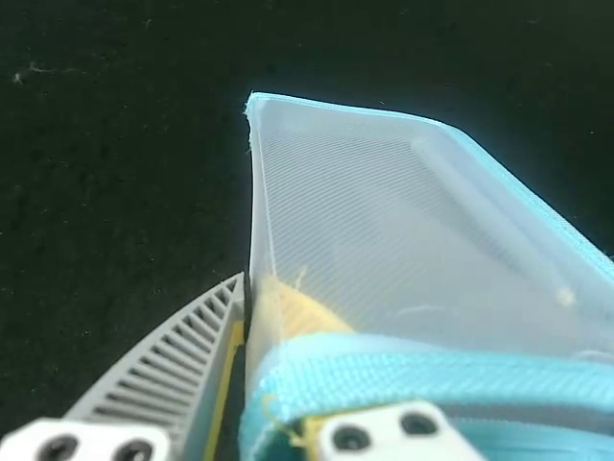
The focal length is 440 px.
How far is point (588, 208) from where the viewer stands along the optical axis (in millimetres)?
274

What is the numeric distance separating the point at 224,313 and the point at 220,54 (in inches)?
9.70

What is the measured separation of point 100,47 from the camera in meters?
0.310

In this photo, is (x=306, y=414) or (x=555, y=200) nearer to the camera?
(x=306, y=414)

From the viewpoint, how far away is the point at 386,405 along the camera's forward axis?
82mm

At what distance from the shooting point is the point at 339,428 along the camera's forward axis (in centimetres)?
7.4

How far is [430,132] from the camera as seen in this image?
0.899 feet

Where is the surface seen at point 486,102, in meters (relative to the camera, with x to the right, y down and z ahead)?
(0.135, -0.085, 0.309)

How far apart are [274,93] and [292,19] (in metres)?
0.076

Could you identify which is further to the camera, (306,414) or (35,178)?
(35,178)

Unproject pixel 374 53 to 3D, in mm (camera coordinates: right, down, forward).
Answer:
(58, -126, 324)

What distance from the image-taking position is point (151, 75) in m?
0.302

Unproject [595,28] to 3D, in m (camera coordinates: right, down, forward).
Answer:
(0.245, -0.160, 0.355)

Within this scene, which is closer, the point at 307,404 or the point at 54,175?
the point at 307,404

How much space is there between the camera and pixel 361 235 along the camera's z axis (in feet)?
0.717

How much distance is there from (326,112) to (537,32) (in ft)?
0.672

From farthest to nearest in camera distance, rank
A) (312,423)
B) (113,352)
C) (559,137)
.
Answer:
(559,137)
(113,352)
(312,423)

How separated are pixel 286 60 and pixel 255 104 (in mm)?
59

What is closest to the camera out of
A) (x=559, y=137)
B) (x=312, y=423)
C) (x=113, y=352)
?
(x=312, y=423)

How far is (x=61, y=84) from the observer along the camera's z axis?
0.292 meters

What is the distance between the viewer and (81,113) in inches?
11.11

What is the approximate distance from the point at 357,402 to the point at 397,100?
25.9 cm

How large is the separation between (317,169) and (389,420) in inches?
7.19
